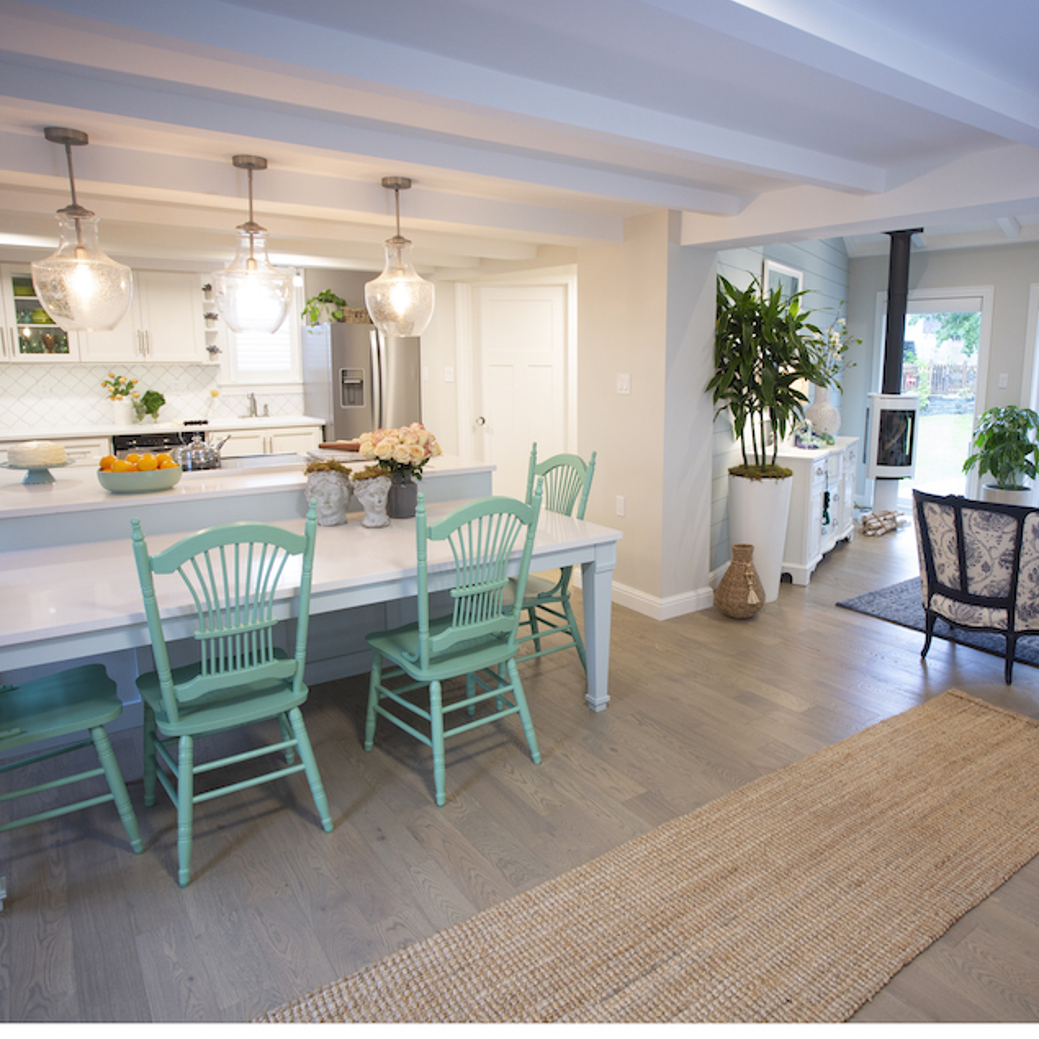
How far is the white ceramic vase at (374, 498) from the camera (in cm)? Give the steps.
Edge pixels: (372, 477), (371, 528)
Physical span ≈ 21.6 cm
Span in pixels = √((372 − 371)² + (528 − 477)²) = 51 px
Focal length ≈ 770 px
Distance = focal length × physical span ÷ span in pixels = 770 × 21.6 ÷ 51 = 326.1 cm
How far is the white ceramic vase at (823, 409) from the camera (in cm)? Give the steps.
Edge pixels: (822, 386), (822, 436)
Physical span ≈ 35.0 cm
Span in pixels = 436 − 386 = 50 px
Distance = focal length × physical span ÷ span in pixels = 770 × 35.0 ÷ 50 = 539.0 cm
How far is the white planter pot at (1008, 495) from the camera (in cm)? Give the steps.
Edge pixels: (981, 493), (1034, 497)
Physical span ≈ 36.6 cm
Span in pixels = √((1034 − 981)² + (497 − 493)²) = 53 px
Distance = focal length × physical span ÷ span in pixels = 770 × 36.6 ÷ 53 = 531.7 cm
